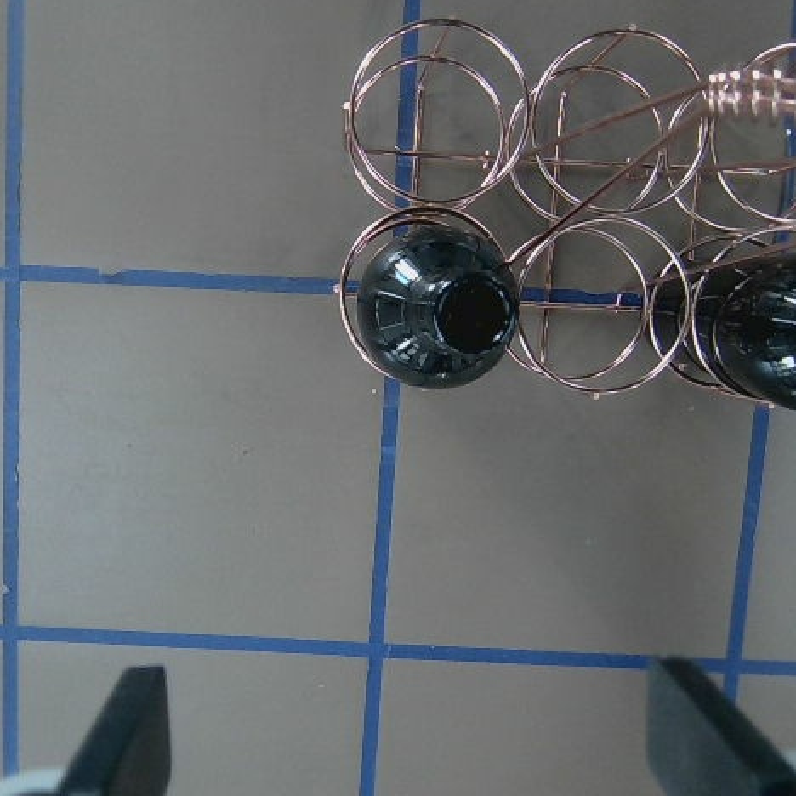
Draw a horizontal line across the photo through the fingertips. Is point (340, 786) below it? Yes.
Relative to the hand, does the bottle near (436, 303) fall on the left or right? Right, I think.
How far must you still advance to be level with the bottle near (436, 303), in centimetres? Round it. Still 9 centimetres.
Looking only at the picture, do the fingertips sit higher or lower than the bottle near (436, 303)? The fingertips are lower in the picture.
